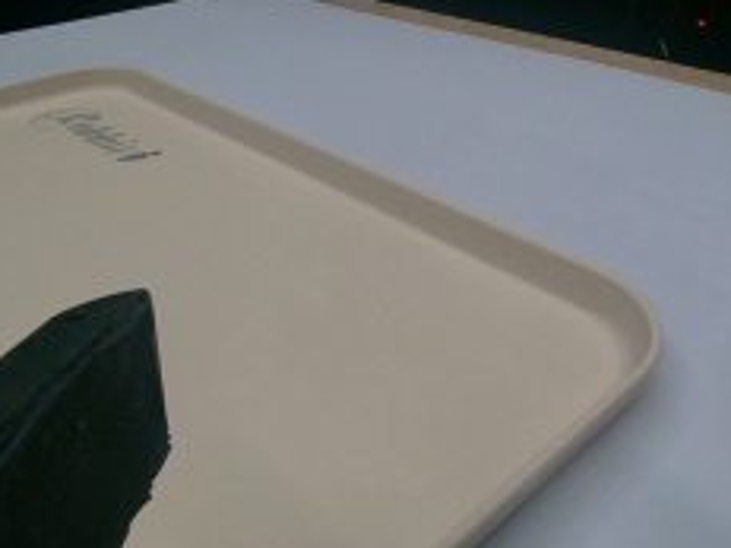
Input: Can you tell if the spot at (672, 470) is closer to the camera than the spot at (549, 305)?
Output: yep
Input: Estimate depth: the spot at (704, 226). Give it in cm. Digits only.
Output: 25.6
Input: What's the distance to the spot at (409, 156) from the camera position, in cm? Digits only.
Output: 32.3
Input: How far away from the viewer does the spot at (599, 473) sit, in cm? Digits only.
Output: 16.3
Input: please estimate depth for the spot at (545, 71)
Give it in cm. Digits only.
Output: 42.0
